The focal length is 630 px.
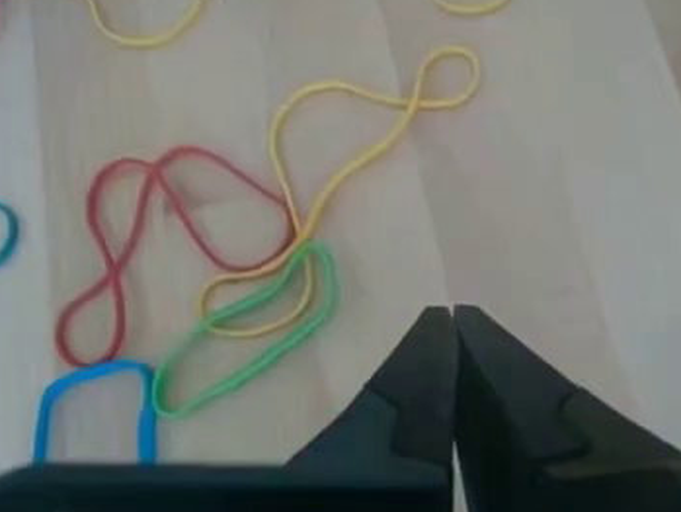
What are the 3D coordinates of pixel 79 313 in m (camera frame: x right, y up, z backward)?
(-0.093, -0.021, -0.234)

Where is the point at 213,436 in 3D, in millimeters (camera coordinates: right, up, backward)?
(-42, -60, -214)

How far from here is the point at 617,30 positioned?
0.22 m

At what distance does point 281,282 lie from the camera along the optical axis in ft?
0.72

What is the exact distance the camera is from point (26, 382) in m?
0.23

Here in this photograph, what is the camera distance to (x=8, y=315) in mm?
239

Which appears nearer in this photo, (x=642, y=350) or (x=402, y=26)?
(x=642, y=350)

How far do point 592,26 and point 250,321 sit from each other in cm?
16.0

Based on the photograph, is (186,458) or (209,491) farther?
(186,458)

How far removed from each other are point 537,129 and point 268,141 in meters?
0.10

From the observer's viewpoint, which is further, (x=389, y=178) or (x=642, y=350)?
(x=389, y=178)

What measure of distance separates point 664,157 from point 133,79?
0.20m

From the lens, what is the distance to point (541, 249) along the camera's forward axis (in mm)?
207

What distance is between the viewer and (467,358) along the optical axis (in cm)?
8.6

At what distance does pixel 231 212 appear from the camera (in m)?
0.23

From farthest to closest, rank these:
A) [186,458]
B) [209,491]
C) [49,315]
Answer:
[49,315] → [186,458] → [209,491]

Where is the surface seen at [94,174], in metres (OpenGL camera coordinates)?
(-0.092, 0.031, -0.245)

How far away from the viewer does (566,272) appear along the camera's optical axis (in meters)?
0.20

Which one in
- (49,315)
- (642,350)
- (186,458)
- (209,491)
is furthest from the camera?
(49,315)

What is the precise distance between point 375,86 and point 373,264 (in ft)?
0.22

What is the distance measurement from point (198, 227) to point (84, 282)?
0.05 m

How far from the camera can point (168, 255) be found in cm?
23.2
